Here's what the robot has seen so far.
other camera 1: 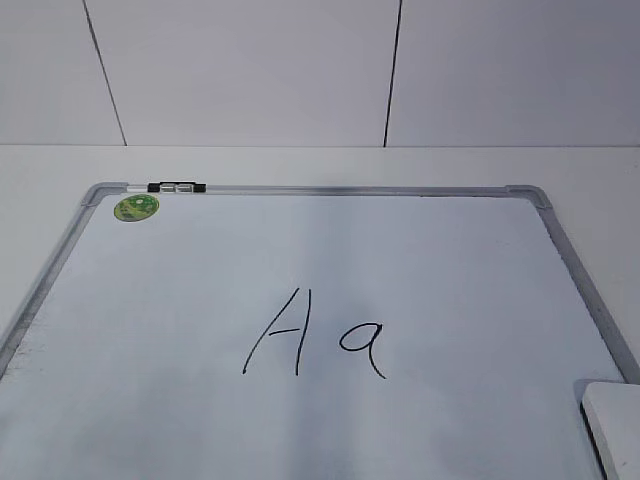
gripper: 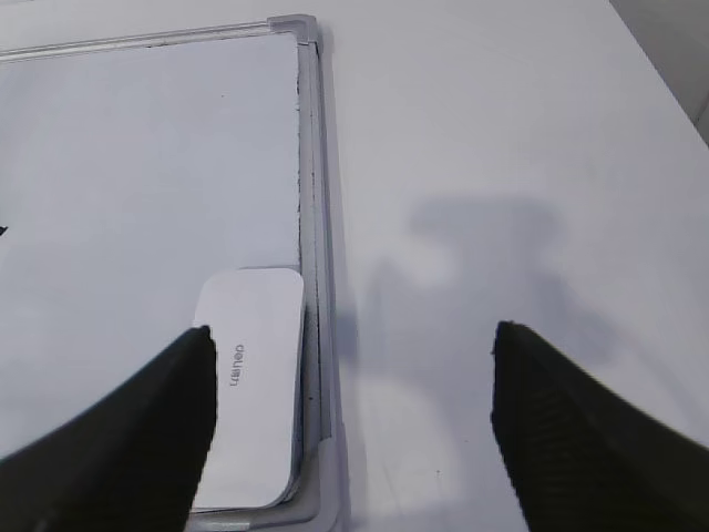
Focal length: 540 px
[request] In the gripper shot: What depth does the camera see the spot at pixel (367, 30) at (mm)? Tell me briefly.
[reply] 516 mm or so.
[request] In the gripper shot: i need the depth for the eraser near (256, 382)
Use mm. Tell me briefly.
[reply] The depth is 274 mm.
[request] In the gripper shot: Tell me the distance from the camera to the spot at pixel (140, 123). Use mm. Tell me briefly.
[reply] About 458 mm from the camera.
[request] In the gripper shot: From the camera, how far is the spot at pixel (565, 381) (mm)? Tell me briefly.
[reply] The camera is 90 mm from the spot at pixel (565, 381).
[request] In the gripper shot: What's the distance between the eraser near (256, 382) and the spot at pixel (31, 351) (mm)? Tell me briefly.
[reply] The distance is about 161 mm.
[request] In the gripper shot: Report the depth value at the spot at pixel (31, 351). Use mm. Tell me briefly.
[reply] Around 336 mm.
